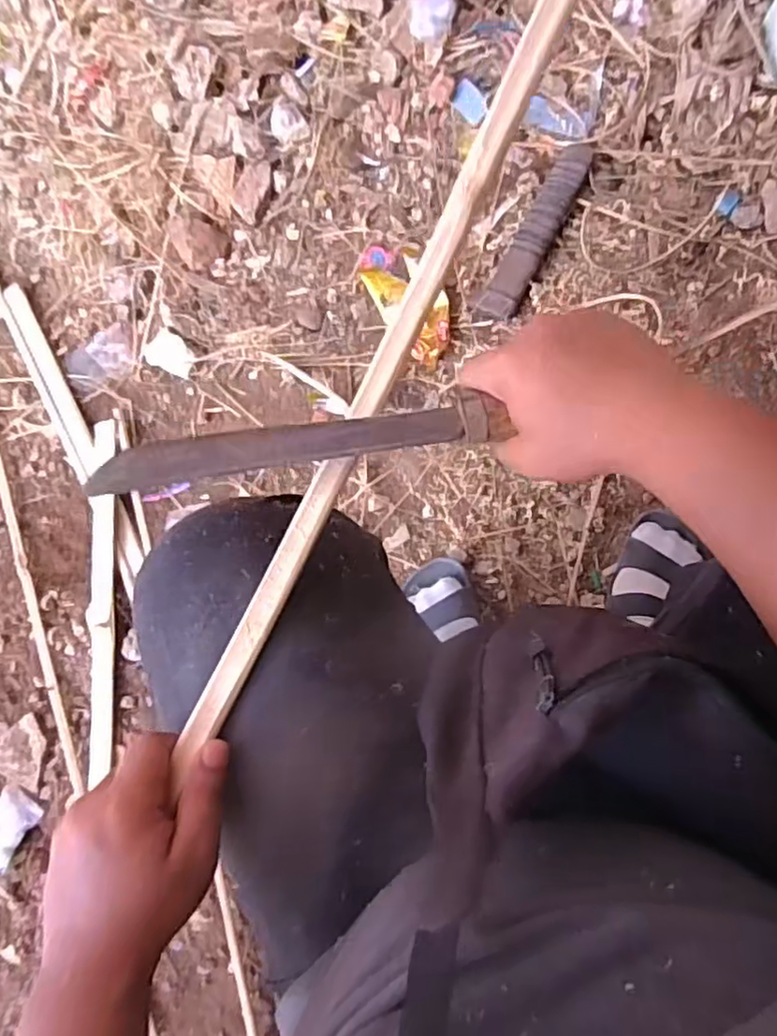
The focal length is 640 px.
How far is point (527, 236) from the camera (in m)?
0.794
